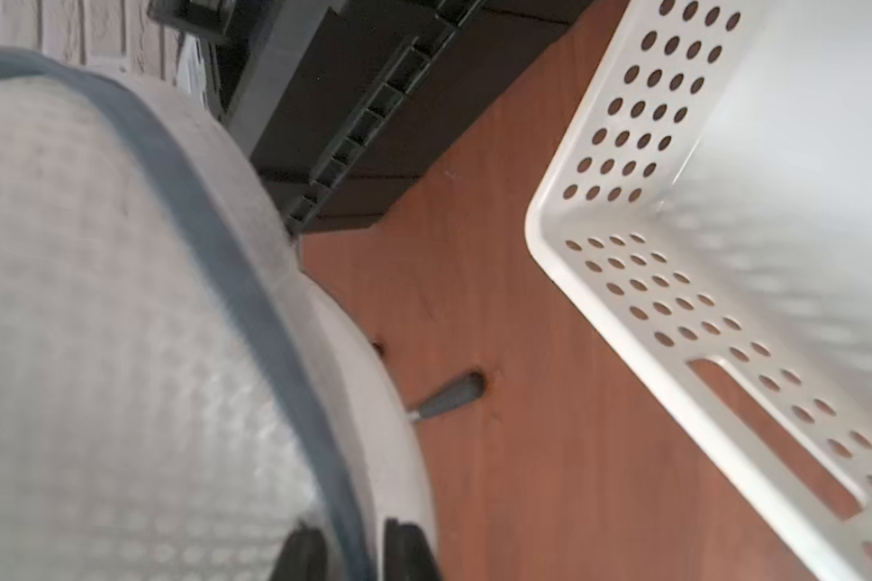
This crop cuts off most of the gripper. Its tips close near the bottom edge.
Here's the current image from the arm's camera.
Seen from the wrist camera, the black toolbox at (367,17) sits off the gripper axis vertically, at 0.03 m up.
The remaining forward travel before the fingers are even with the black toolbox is 0.27 m.
